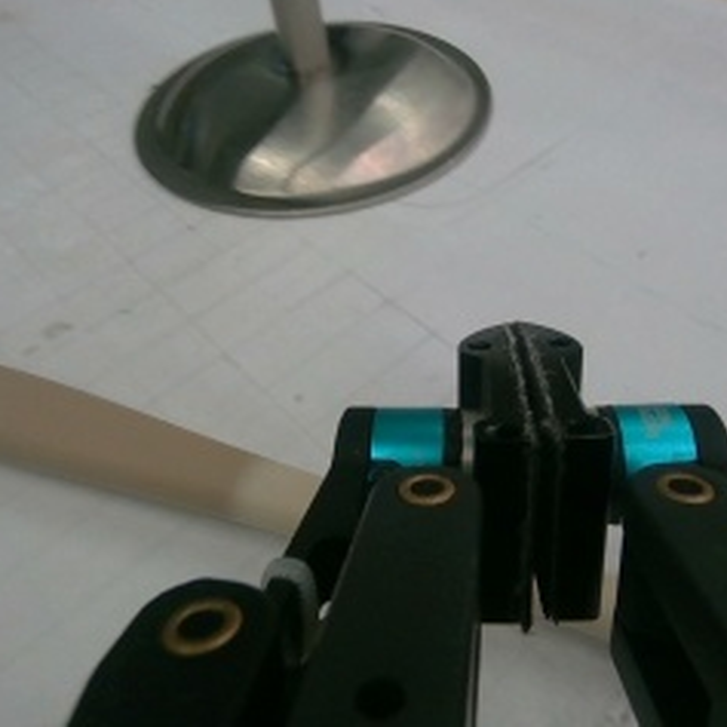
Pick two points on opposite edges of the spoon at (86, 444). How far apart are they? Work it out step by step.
Physical span ≈ 2.2 cm
Endpoints: (73, 483), (102, 399)
Span in the image = √((102 − 73)² + (483 − 399)²) = 89 px
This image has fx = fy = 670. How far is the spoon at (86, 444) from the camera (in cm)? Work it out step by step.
Depth = focal length × physical span / span in the image = 670 × 2.2 / 89 = 16.6 cm
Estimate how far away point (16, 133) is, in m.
0.28
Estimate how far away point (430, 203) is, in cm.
23.8
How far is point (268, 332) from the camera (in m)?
0.20
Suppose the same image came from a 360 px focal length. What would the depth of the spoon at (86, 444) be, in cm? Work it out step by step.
Depth = focal length × physical span / span in the image = 360 × 2.2 / 89 = 8.9 cm
